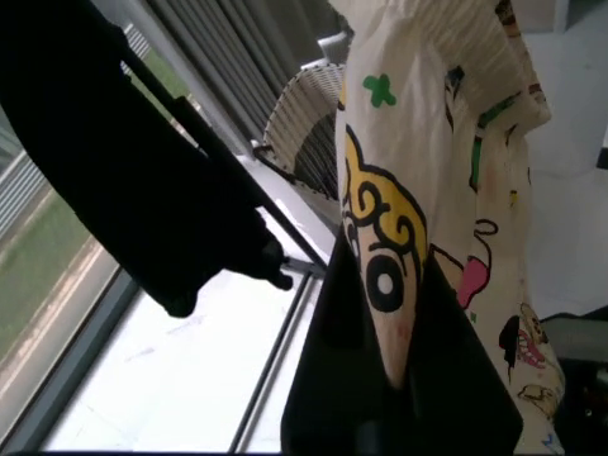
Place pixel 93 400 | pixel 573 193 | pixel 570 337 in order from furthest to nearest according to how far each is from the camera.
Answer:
pixel 93 400, pixel 573 193, pixel 570 337

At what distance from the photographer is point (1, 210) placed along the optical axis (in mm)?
1274

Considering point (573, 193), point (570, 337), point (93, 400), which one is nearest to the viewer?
point (570, 337)

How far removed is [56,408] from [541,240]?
1.641 meters

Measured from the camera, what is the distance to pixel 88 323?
1557mm

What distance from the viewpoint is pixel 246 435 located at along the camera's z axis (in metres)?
1.173

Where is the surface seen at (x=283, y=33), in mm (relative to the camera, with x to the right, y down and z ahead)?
(-79, -774, 1660)

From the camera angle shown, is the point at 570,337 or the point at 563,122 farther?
the point at 563,122

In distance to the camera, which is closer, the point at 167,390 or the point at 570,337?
the point at 570,337

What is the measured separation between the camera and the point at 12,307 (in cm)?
135.5

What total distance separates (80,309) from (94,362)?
0.195 meters

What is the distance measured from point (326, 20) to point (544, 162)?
3.859 ft

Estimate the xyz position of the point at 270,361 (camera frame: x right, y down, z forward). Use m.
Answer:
(-0.097, 0.402, 1.253)

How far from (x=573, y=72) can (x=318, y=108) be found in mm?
897

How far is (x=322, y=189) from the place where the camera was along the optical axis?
1308 mm

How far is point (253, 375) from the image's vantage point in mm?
1253

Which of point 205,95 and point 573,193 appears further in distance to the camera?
point 205,95

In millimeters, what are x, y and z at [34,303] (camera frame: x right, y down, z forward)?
(-866, 245, 1408)

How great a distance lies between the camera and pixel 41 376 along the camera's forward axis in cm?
147.5

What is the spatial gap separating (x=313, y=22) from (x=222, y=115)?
0.663m

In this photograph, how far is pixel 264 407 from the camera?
1.195 m

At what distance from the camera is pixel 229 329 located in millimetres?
1369

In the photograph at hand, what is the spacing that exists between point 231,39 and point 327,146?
0.529 m
